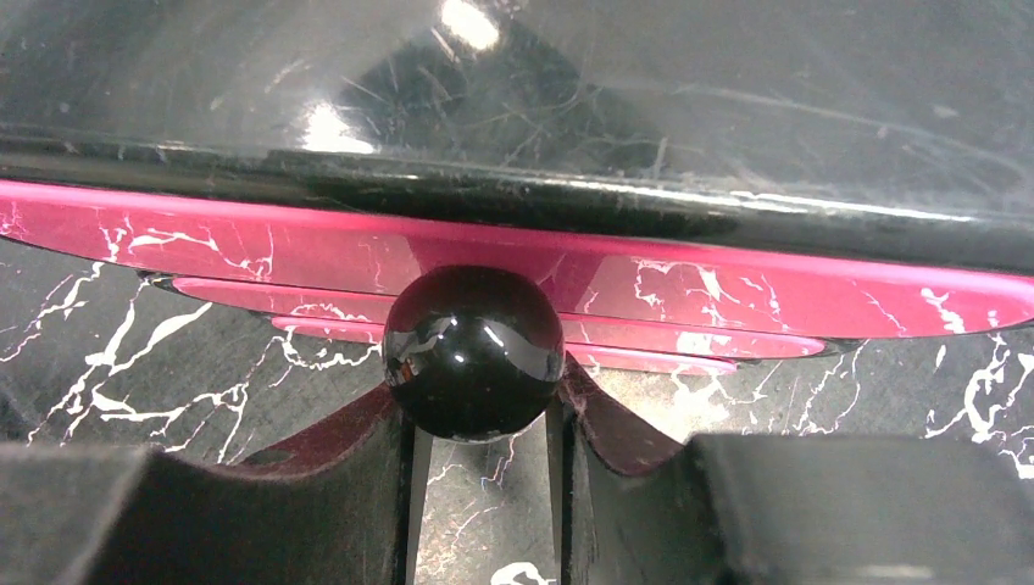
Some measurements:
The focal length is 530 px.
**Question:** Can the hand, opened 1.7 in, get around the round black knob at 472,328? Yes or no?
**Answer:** Yes

